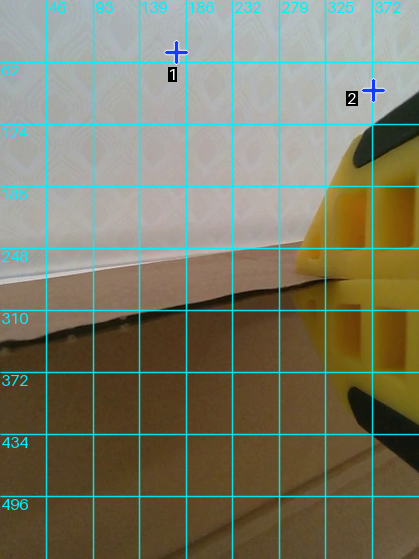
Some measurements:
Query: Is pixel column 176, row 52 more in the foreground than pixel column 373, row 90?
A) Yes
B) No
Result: A
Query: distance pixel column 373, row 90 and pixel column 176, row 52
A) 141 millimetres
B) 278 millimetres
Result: B
